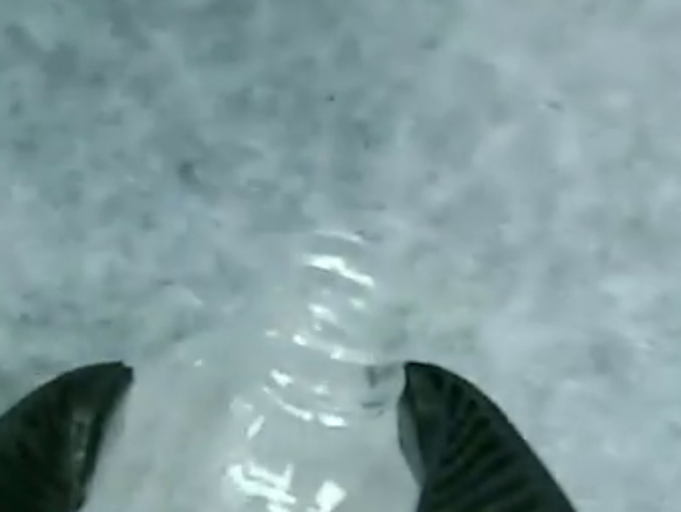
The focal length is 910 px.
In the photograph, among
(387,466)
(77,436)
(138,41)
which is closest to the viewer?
(77,436)

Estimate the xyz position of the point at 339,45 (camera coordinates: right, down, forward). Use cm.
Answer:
(0.0, -3.2, 13.7)

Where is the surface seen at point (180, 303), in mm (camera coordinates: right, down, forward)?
(-27, 8, 151)

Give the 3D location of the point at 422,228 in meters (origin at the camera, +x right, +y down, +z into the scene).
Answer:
(0.013, -0.005, 0.150)

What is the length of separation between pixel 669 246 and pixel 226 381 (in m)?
0.08

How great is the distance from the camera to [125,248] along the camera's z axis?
0.479 feet

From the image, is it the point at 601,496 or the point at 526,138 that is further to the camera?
the point at 601,496

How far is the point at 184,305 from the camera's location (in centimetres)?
15.1

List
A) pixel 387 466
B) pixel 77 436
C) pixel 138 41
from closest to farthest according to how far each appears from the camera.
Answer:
pixel 77 436
pixel 138 41
pixel 387 466

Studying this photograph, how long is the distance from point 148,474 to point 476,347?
0.198 feet

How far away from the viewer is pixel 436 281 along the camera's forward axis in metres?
0.15

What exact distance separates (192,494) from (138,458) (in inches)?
0.44

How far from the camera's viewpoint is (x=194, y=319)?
15.2cm

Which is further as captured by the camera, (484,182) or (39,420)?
(484,182)

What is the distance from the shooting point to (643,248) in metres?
0.16

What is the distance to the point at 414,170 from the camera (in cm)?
14.6

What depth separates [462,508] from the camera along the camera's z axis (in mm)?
100

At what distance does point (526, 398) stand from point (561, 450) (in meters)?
0.01

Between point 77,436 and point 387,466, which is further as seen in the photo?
point 387,466

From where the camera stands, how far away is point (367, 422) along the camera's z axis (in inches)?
6.30

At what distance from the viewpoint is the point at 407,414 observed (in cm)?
12.0

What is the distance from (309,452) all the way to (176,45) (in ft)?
0.23

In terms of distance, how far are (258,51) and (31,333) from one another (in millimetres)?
61
